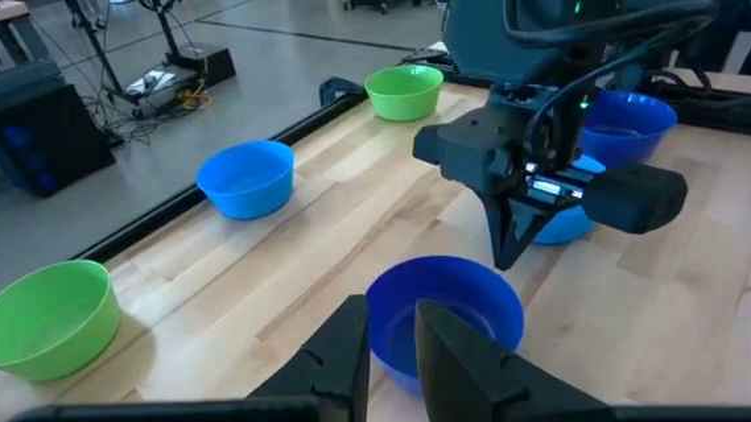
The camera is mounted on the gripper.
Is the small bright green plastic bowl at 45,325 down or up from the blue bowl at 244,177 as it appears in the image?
Down.
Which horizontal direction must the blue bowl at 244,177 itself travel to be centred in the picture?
Right.
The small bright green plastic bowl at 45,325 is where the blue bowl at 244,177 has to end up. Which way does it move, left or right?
Left.
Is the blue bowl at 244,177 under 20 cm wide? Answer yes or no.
Yes.
